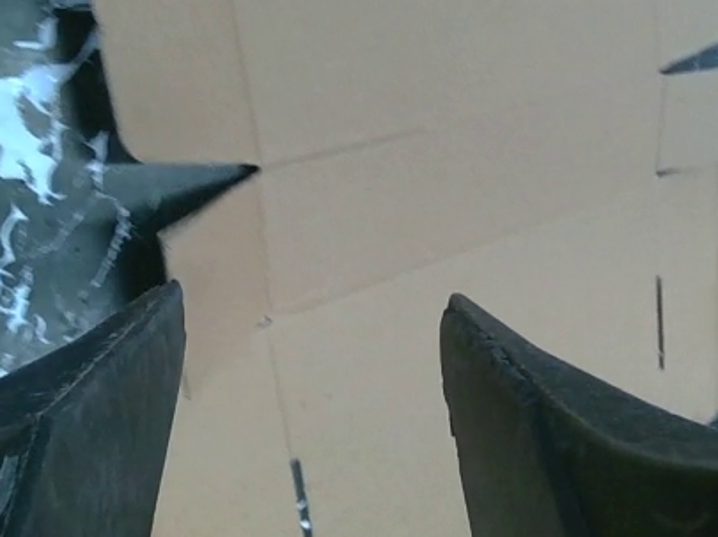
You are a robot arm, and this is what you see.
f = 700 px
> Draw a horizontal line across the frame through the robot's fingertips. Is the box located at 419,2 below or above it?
Above.
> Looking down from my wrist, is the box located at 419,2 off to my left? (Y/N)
N.
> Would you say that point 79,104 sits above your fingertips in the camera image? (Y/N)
Y.
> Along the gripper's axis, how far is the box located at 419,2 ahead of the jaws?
Around 0.172 m.
